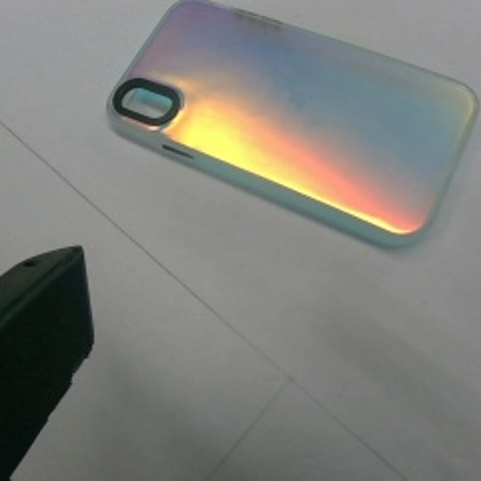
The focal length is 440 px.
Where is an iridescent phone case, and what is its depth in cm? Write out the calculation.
Location: (323, 125)
Edge pixels: (143, 48), (450, 177)
Size in pixels = sqrt((450 - 143)**2 + (177 - 48)**2) = 333 px
Physical size ~ 14.9 cm
Depth = focal length * physical size / size in pixels = 440 * 14.9 / 333 = 19.7 cm
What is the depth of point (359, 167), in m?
0.173
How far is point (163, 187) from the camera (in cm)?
18.5
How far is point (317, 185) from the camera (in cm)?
17.2
